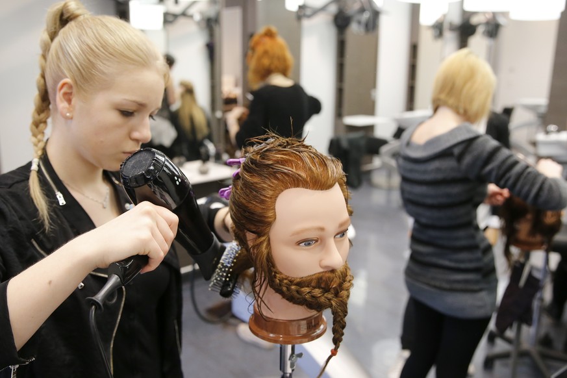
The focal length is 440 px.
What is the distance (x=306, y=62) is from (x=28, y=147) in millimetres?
4797

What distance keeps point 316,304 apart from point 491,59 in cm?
615

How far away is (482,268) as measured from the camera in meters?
1.50

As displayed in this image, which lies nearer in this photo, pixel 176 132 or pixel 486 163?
pixel 486 163

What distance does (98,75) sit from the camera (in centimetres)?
75

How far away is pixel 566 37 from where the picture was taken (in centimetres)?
289

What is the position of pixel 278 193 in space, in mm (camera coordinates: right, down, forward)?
(-8, 7, 665)

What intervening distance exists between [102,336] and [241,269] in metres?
0.31

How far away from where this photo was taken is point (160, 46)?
9.14 feet

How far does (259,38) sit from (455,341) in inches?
64.6

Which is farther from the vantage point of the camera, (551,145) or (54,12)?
(551,145)

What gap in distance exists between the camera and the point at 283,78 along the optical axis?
217 centimetres

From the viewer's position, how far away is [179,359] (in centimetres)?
102

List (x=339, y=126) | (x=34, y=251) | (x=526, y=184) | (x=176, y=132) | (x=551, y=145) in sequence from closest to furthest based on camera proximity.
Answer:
(x=34, y=251) → (x=526, y=184) → (x=551, y=145) → (x=176, y=132) → (x=339, y=126)

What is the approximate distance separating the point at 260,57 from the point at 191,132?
1.11 meters

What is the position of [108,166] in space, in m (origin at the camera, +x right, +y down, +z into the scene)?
(-0.32, -0.04, 0.80)

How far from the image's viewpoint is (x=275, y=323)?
2.21ft

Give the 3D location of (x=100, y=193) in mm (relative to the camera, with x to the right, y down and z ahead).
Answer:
(-383, 10, 923)

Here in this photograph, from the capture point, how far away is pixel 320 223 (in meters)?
0.66

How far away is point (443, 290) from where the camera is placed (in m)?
1.52

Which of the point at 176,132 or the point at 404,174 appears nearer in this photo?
the point at 404,174

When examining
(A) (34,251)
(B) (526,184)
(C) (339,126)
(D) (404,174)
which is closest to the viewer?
(A) (34,251)

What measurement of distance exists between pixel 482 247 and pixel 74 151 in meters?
1.29
